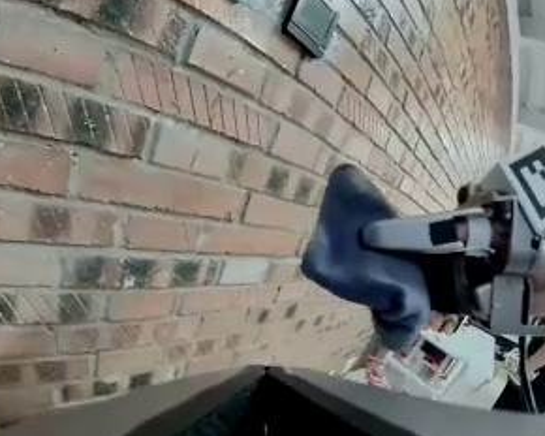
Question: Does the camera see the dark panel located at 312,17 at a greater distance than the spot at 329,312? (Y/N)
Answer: N

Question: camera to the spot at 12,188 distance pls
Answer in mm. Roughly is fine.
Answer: Depth: 226 mm.

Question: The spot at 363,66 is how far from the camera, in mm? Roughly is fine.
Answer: Somewhere near 507 mm.

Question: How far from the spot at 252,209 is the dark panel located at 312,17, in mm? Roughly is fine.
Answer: ~311 mm

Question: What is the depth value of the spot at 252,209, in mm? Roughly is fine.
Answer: Roughly 467 mm from the viewpoint.

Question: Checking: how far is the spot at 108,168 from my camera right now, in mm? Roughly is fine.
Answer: I'd say 290 mm.

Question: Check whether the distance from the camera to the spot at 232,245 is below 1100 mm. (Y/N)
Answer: Y

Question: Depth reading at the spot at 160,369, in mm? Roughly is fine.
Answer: It's about 472 mm away.

